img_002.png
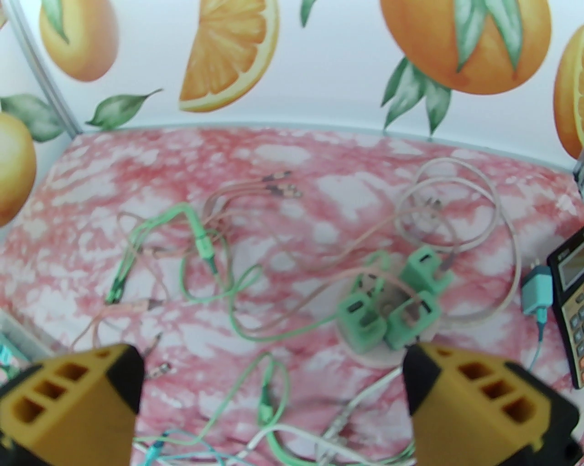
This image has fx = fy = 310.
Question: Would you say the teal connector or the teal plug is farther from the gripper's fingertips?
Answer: teal plug

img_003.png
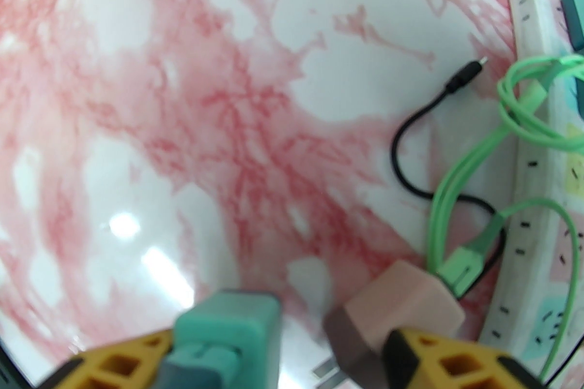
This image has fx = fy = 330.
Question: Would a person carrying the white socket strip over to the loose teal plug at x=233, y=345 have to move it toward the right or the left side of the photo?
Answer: left

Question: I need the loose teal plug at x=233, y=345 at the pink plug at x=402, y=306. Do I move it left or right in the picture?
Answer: right

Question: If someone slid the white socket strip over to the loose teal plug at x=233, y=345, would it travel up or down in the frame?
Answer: down

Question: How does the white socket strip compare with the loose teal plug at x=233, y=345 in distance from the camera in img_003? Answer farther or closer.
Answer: farther

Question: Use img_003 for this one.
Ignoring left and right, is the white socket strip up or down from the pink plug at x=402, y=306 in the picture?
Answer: up

